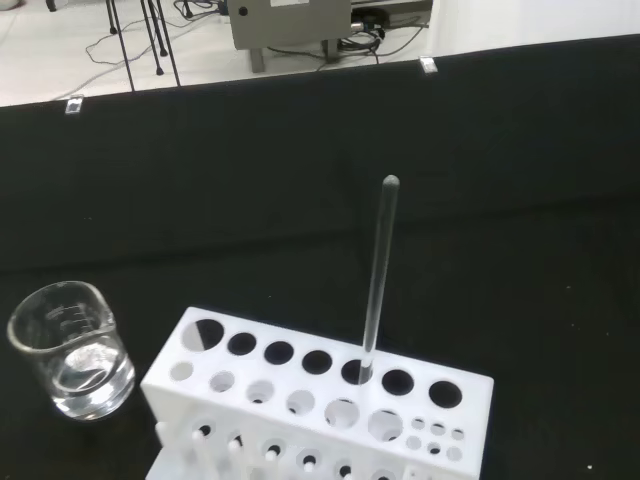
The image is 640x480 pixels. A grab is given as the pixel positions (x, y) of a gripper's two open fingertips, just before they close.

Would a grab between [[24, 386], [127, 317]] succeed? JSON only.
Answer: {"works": true}

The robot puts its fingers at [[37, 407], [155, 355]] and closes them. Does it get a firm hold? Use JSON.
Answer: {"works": false, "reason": "misses"}

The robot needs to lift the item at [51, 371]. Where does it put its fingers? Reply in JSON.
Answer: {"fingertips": [[9, 368], [123, 308]]}

